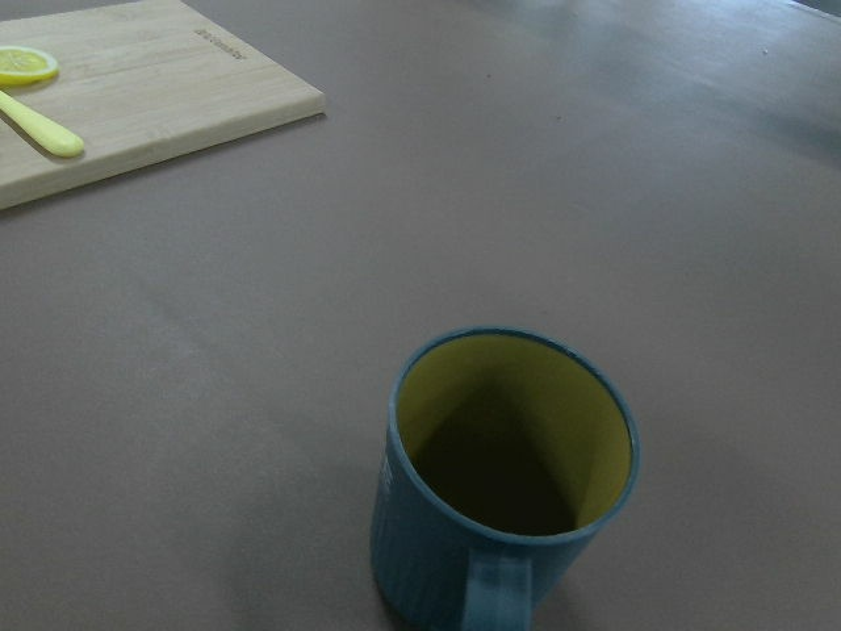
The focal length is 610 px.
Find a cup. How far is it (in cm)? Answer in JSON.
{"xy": [513, 459], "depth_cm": 26.1}
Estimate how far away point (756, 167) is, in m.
0.567
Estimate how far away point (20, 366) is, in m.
0.295
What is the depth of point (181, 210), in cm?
39.6
